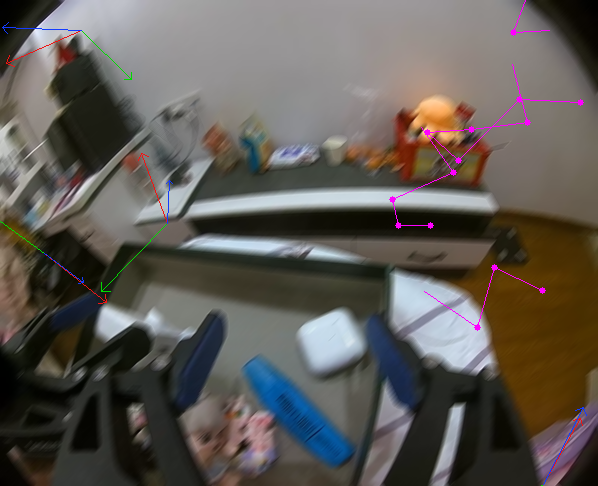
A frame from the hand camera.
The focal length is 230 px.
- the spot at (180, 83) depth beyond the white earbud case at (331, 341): 53.5 cm
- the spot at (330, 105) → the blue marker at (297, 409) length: 91.7 cm
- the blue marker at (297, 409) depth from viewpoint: 13.2 cm
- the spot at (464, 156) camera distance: 55.9 cm
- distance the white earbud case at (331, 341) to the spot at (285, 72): 88.5 cm
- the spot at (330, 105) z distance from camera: 73.5 cm
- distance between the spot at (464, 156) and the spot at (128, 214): 135.9 cm
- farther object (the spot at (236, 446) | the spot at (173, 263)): the spot at (173, 263)
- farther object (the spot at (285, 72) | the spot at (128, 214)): the spot at (128, 214)
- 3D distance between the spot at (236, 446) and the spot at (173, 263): 17.9 cm
